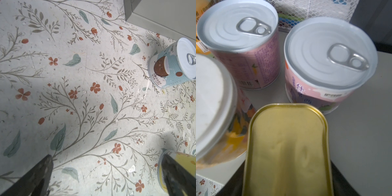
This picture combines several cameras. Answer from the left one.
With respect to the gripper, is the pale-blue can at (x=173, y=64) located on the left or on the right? Right, that's it.
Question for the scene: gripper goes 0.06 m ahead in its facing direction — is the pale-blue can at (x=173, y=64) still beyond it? Yes
